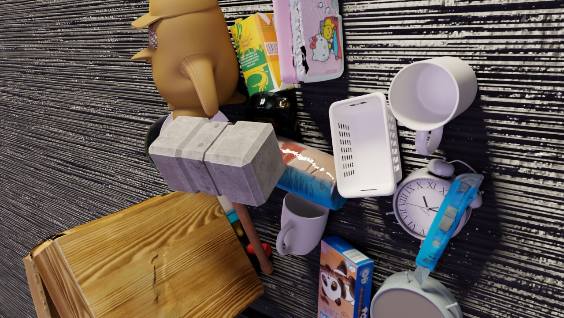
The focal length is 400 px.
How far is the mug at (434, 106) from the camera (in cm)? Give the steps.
Opposite edges: (474, 71), (415, 147)
Physical size ≈ 11.0 cm
Size in pixels = √((474 − 415)² + (147 − 71)²) = 96 px
Distance from the camera = focal length × physical size ÷ size in pixels = 400 × 11.0 ÷ 96 = 45.8 cm
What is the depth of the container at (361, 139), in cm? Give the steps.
Opposite edges: (361, 95), (373, 197)
Physical size ≈ 13.5 cm
Size in pixels = √((373 − 361)² + (197 − 95)²) = 103 px
Distance from the camera = focal length × physical size ÷ size in pixels = 400 × 13.5 ÷ 103 = 52.4 cm
